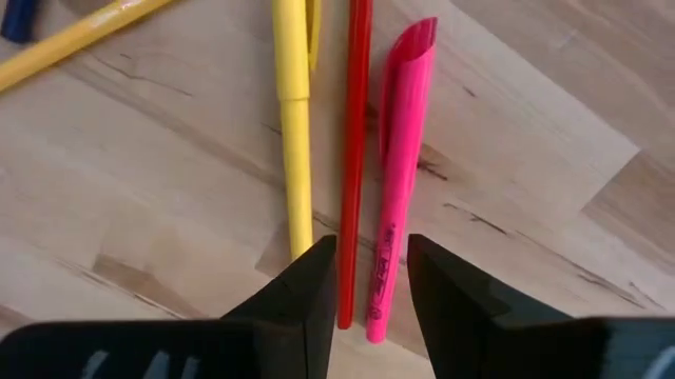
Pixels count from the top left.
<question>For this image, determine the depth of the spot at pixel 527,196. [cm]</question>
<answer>Roughly 14.0 cm</answer>
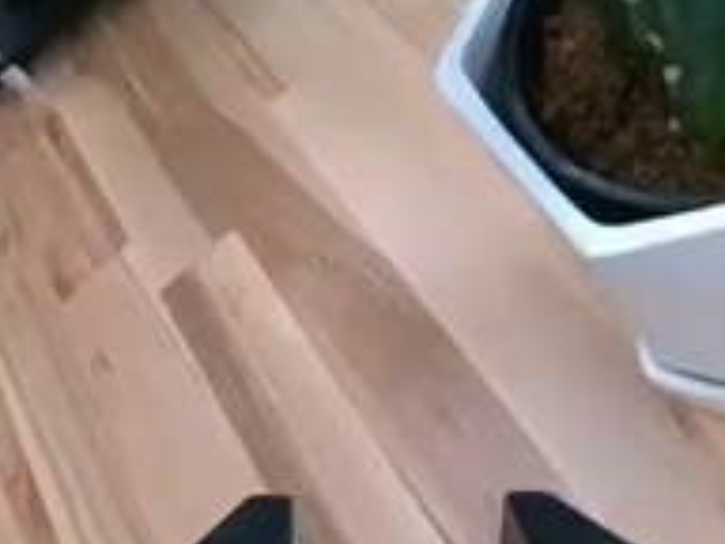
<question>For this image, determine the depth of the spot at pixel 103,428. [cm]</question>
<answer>Roughly 50.5 cm</answer>
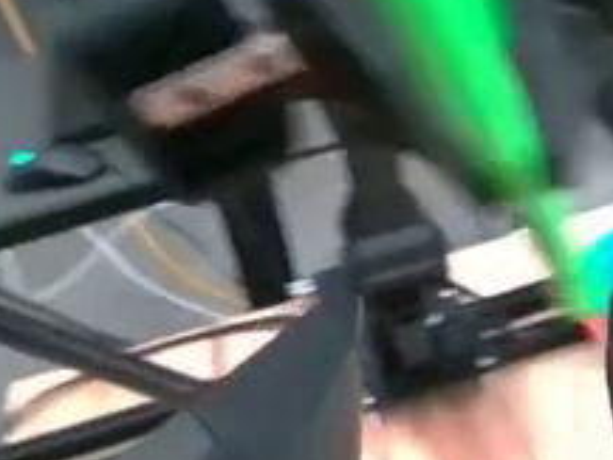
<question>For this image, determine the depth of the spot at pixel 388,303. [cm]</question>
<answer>Roughly 73.1 cm</answer>
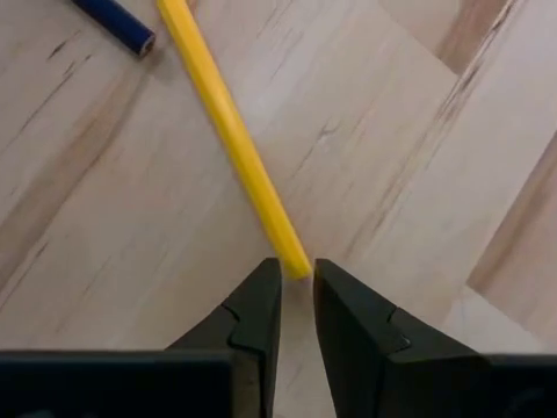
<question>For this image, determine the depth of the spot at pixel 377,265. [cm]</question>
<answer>Roughly 12.4 cm</answer>
